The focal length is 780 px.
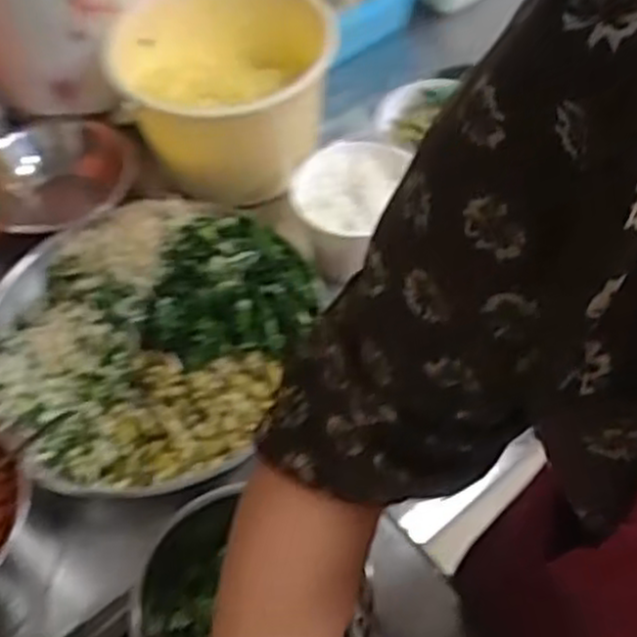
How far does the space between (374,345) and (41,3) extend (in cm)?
60.2

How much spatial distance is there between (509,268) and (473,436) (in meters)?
0.11

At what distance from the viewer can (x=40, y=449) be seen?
63.7 cm

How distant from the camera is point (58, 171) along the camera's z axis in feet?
2.77

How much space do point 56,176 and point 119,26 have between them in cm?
18.0

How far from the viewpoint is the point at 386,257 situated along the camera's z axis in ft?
0.94

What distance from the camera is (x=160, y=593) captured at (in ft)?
1.96

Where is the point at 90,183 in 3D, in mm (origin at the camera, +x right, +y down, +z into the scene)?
(-252, -149, 860)

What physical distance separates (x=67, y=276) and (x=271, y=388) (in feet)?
0.71

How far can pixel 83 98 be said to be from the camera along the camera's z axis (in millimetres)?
872

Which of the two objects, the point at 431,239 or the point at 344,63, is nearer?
the point at 431,239

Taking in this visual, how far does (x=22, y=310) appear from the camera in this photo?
70.2 cm

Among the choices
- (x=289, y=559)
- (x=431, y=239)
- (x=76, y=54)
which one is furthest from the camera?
(x=76, y=54)

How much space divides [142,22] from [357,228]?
0.31 m

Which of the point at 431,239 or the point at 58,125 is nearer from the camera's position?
the point at 431,239

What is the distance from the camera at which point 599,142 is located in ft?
0.58

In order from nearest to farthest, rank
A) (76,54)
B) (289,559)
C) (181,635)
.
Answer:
(289,559) → (181,635) → (76,54)

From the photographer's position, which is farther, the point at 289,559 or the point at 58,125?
the point at 58,125

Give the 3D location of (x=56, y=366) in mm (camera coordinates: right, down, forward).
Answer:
(-224, 41, 665)

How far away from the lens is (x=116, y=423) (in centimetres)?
63.8

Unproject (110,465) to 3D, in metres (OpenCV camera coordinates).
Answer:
(-0.166, 0.117, 0.619)

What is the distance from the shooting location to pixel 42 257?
715mm

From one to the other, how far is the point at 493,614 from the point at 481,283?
366 millimetres
